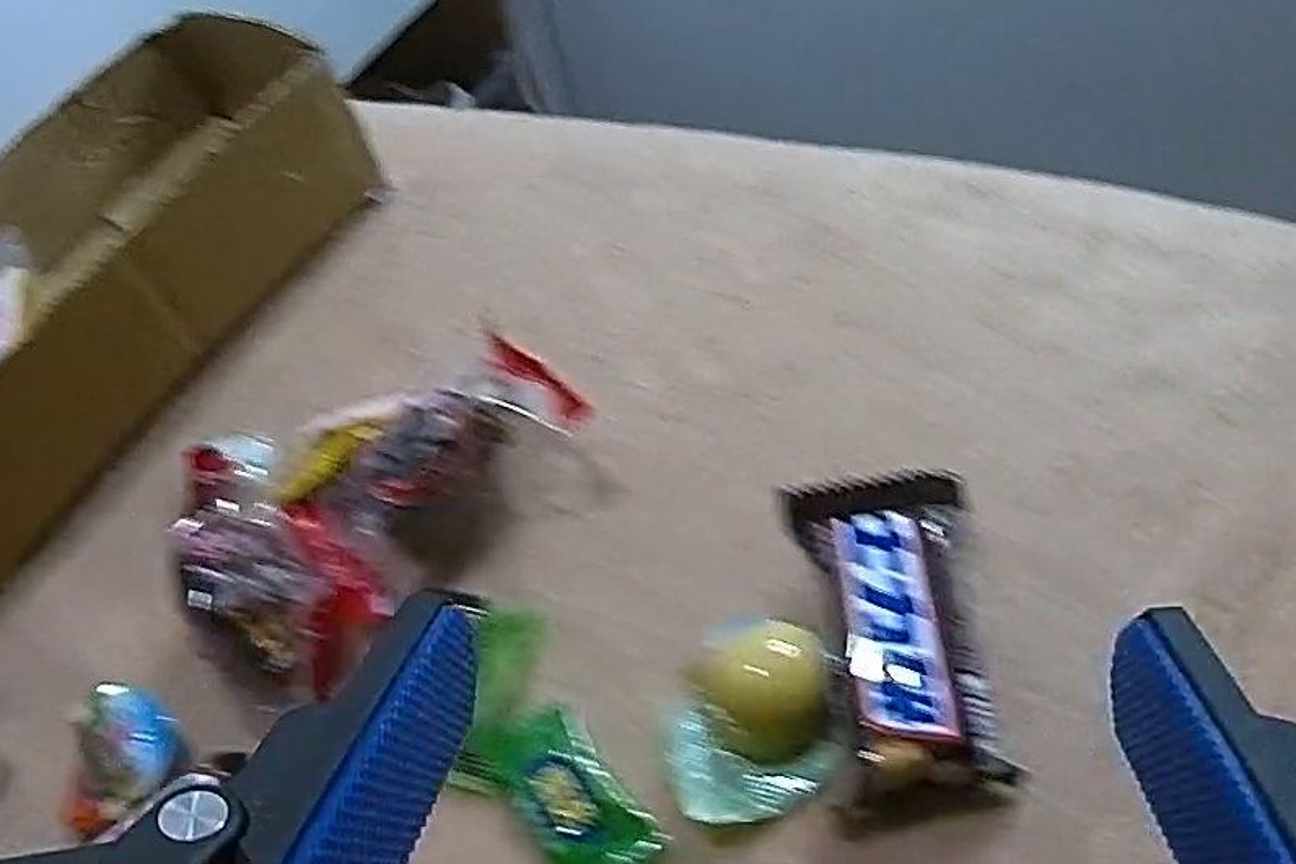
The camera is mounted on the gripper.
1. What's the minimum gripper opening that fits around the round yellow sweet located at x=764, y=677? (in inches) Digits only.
1.0
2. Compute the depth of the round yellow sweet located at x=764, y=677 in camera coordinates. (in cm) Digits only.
20.4
